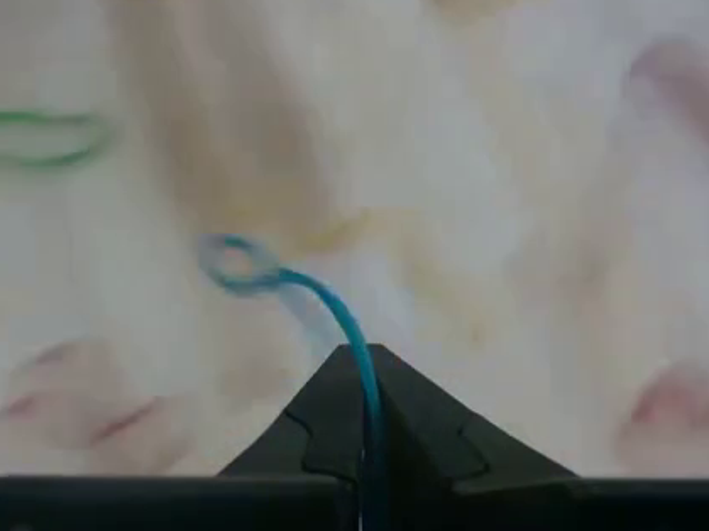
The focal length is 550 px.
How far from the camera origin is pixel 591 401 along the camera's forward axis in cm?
28.1

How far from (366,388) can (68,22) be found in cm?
29.1

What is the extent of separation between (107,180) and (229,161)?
6.1cm

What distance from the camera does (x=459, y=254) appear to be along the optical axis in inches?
11.39

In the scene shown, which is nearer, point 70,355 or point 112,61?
point 70,355

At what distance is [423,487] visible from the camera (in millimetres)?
67

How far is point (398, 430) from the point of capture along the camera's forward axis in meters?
0.08

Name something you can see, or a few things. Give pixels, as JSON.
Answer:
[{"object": "teal band", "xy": [344, 315]}]

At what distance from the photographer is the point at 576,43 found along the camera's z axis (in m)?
0.34

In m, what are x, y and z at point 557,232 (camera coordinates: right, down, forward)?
(0.108, -0.018, 0.303)

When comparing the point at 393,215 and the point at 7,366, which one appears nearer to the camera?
the point at 7,366

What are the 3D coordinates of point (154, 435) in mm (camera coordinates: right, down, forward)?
(-89, 76, 237)

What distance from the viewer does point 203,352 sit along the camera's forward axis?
9.89 inches

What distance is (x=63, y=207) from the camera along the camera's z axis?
0.840 ft

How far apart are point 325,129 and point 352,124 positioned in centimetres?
1.5

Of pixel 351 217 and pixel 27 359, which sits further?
pixel 351 217

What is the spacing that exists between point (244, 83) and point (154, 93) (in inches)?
1.87

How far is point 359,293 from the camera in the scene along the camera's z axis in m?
0.27
